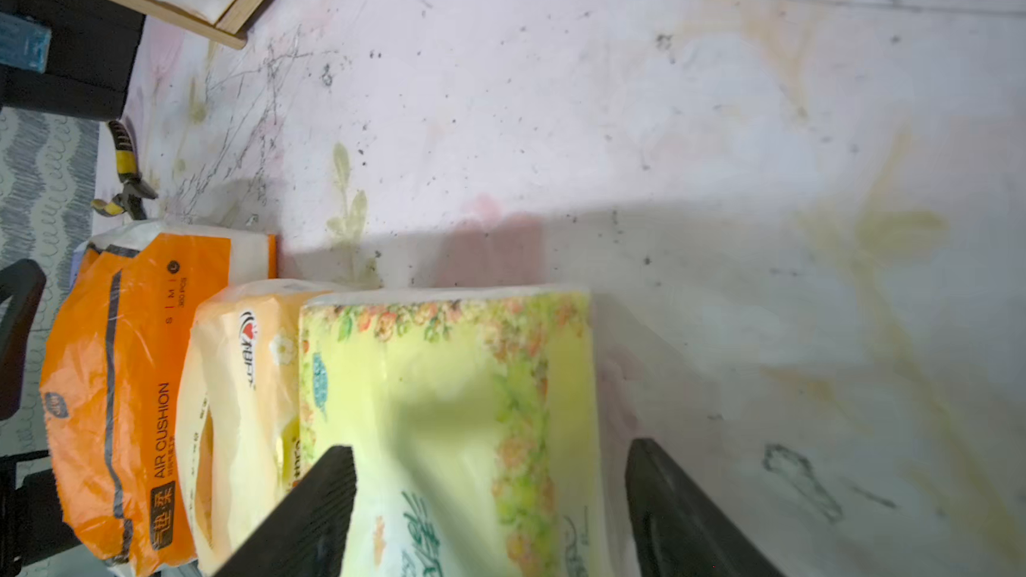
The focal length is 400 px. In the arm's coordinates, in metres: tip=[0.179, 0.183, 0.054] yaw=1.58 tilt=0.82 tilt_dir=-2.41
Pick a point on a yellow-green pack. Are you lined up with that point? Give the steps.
Yellow-green pack: at (447, 382)
Going straight down, the gripper lands at: (489, 464)
Offset right in the picture ≈ -0.007 m
Offset up in the picture ≈ 0.018 m
Picture right, in the arm's axes = (cos(yaw), sin(yaw)) = (cos(1.58), sin(1.58)) = (-0.009, 1.000)
Picture up, in the arm's axes = (-sin(yaw), cos(yaw)) = (-1.000, -0.009)
Move = offset right * picture right + offset up * picture up = -0.007 * (-0.009, 1.000) + 0.018 * (-1.000, -0.009) = (-0.018, -0.007) m
Target = tip + move = (0.179, 0.183) + (-0.018, -0.007) = (0.161, 0.176) m
Distance to move = sqrt((-0.018)^2 + (-0.007)^2) = 0.019 m
Lined up (within 0.02 m)? 0.019 < 0.02, so yes
